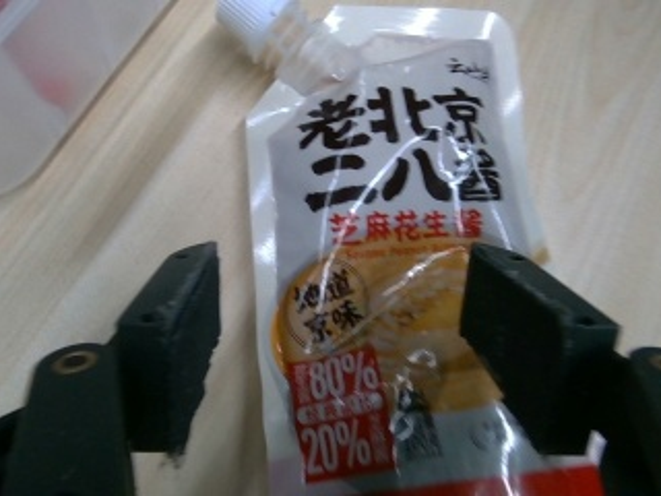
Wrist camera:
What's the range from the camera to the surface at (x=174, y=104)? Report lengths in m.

The camera is 0.141 metres from the surface at (x=174, y=104).

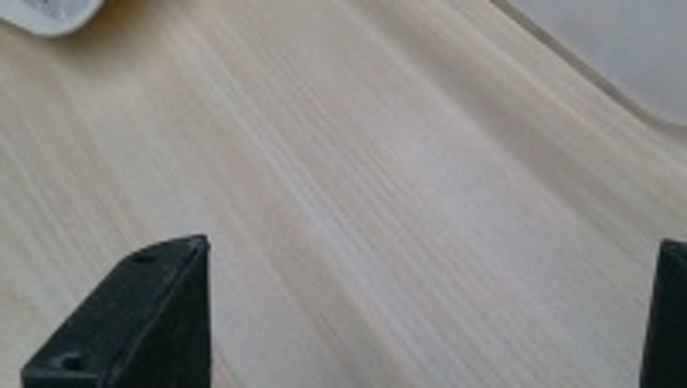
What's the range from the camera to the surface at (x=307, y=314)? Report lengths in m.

The camera is 0.160 metres from the surface at (x=307, y=314).

